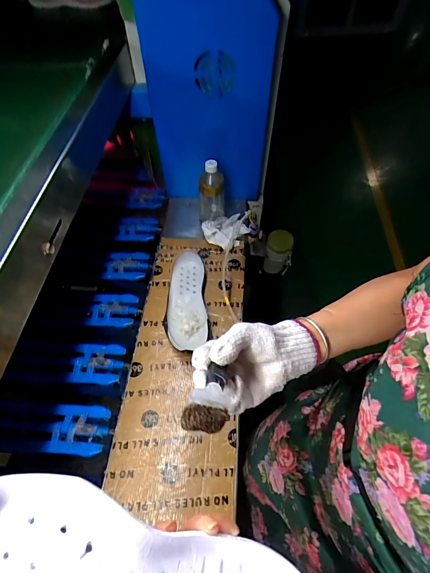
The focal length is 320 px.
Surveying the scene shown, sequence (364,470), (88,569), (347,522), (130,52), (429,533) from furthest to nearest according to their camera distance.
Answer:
(130,52), (347,522), (364,470), (429,533), (88,569)

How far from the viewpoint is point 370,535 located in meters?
0.327

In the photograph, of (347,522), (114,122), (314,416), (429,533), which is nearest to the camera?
(429,533)

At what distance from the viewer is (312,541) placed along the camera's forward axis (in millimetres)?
423

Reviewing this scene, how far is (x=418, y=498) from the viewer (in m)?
0.218

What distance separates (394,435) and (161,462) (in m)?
0.454

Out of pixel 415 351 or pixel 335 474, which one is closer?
pixel 415 351

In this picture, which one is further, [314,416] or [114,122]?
[114,122]

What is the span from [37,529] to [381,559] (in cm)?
32.4

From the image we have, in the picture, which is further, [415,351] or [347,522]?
[347,522]

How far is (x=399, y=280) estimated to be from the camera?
39.8 centimetres

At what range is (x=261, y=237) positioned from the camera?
927 mm

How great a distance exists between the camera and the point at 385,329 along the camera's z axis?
387 mm

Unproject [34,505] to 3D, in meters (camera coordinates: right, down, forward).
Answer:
(-0.111, 0.135, 0.195)

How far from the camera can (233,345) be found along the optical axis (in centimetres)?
31.4

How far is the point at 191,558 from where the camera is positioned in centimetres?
22.4

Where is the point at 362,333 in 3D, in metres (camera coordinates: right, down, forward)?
(0.177, 0.057, 0.383)

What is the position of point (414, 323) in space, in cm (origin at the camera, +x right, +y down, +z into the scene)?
(14.8, 2.7, 23.5)

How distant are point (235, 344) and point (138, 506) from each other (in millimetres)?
406

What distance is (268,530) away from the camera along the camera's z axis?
0.575 metres

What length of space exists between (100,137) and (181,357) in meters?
0.621

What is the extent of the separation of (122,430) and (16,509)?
43.8cm

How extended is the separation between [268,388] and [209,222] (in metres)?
0.553
